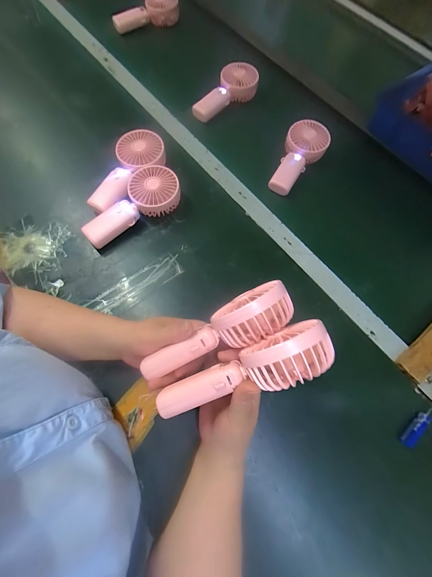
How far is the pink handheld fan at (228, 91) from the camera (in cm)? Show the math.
Edge pixels: (250, 64), (203, 123)
Actual size ≈ 17.7 cm
Size in the image = √((250 − 203)² + (123 − 64)²) = 75 px
Focal length ≈ 250 px
Depth = focal length × actual size ÷ size in the image = 250 × 17.7 ÷ 75 = 59.0 cm
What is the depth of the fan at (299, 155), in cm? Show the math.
Edge pixels: (317, 121), (280, 195)
Actual size ≈ 16.9 cm
Size in the image = √((317 − 280)² + (195 − 121)²) = 83 px
Depth = focal length × actual size ÷ size in the image = 250 × 16.9 ÷ 83 = 50.9 cm
